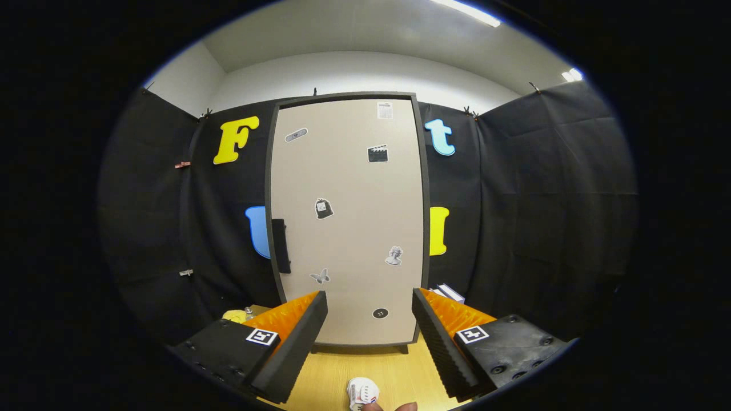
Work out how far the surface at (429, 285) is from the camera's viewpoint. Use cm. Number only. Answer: 99.3
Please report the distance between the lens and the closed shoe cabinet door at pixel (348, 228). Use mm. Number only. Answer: 390
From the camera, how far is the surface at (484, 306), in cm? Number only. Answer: 78.2
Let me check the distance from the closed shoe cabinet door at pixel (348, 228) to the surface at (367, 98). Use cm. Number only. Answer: 35.8
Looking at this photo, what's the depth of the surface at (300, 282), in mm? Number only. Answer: 394
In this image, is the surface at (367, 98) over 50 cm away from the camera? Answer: No.
